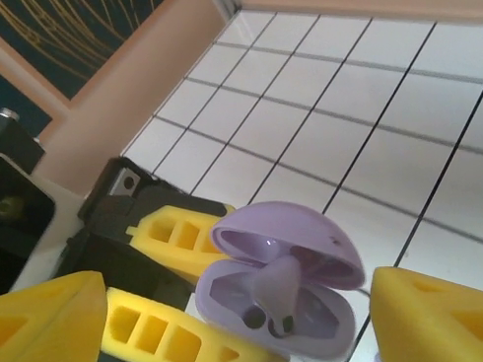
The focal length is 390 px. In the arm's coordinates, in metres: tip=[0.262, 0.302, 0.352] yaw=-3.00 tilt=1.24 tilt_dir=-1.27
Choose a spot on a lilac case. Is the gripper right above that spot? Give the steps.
Lilac case: pixel (260, 233)
Where the gripper would land: (270, 318)
Error right in the image ≈ 0.003 m
Error up in the image ≈ 0.020 m
Image right, in the arm's axes = (cos(yaw), sin(yaw)) = (cos(-3.00), sin(-3.00)) = (-0.990, -0.141)
Image up, in the arm's axes = (-sin(yaw), cos(yaw)) = (0.141, -0.990)
Move = error right · image right + error up · image up = 0.003 · (-0.990, -0.141) + 0.020 · (0.141, -0.990) = (0.000, -0.020) m
Goal = tip + move = (0.262, 0.302) + (0.000, -0.020) = (0.262, 0.282) m
Length of the move = √(0.000² + (-0.020)²) = 0.02000 m
Lined up (within 0.02 m)? 0.02000 ≥ 0.02, so no
